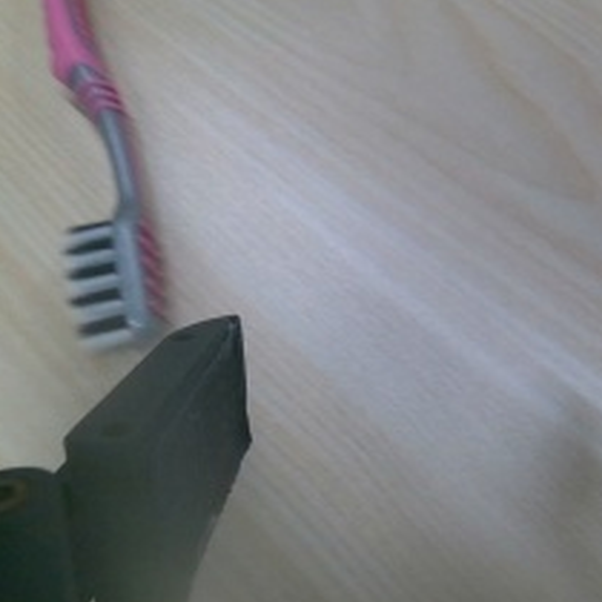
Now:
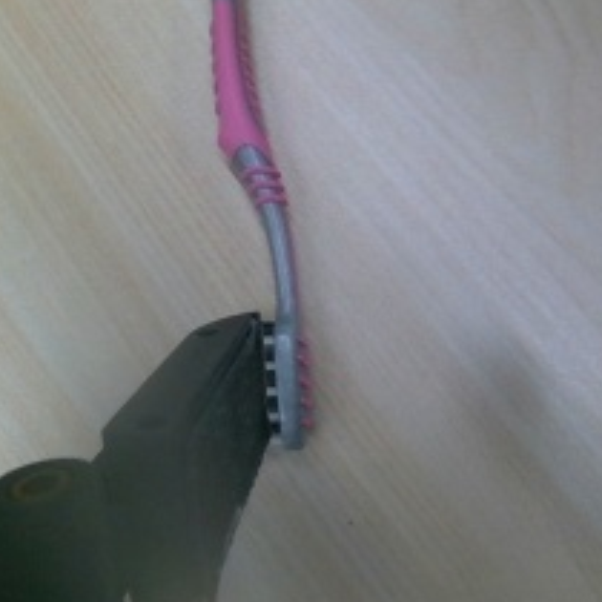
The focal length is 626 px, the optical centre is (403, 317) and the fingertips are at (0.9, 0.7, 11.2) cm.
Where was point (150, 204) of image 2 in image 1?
out of view
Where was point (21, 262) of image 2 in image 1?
out of view
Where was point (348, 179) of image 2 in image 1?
[187, 90]
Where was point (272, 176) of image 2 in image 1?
[107, 89]
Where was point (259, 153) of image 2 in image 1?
[91, 70]
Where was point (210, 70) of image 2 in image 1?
[40, 10]
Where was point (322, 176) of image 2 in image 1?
[160, 92]
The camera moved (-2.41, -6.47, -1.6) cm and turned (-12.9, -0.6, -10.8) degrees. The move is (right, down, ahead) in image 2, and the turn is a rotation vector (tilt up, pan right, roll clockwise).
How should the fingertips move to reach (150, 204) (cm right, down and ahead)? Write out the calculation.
Same point in image 1: out of view, so can't triangulate
Depth by eye ~ 15.3 cm
Right of the camera = (x - centre x) * depth / focal length = (150 - 403) * 15.3 / 626 = -6.2 cm
Down from the camera = (y - centre y) * depth / focal length = (204 - 317) * 15.3 / 626 = -2.8 cm
Offset = (right, down, depth) - fingertips = (-6.2, -2.8, 15.3) - (0.9, 0.7, 11.2) = (-7.1, -3.5, 4.1) cm
Between the fingers? no
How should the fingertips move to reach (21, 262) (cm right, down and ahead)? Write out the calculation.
Same point in image 1: out of view, so can't triangulate
Depth by eye ~ 15.2 cm
Right of the camera = (x - centre x) * depth / focal length = (21 - 403) * 15.2 / 626 = -9.3 cm
Down from the camera = (y - centre y) * depth / focal length = (262 - 317) * 15.2 / 626 = -1.3 cm
Offset = (right, down, depth) - fingertips = (-9.3, -1.3, 15.2) - (0.9, 0.7, 11.2) = (-10.2, -2.0, 4.0) cm
Between the fingers? no
